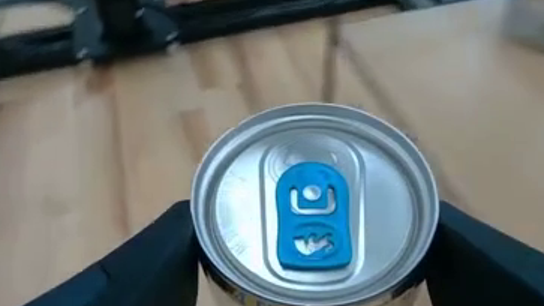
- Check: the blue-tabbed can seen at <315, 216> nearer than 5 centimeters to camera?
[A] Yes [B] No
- [B]
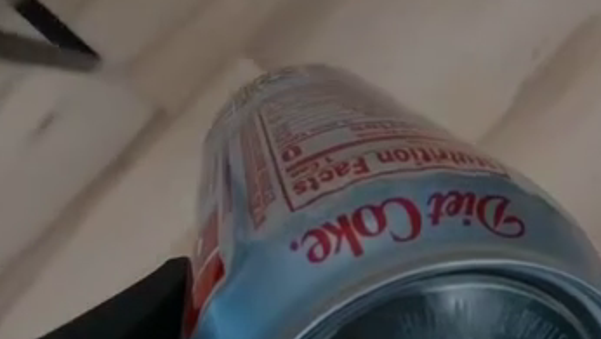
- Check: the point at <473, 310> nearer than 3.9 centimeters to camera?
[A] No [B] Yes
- [A]
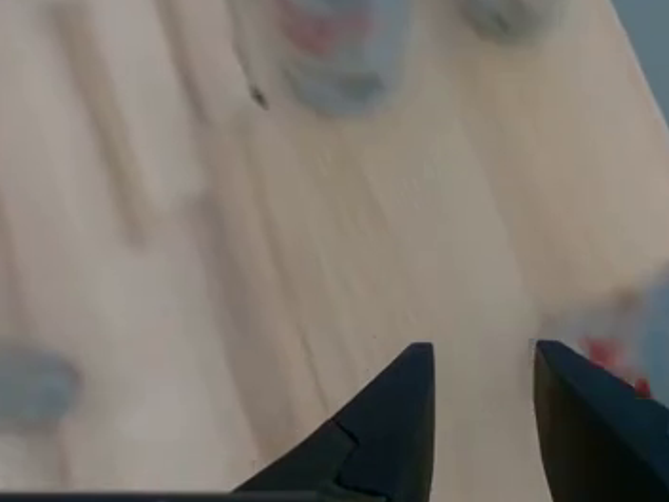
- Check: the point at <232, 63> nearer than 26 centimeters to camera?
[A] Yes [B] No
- [B]
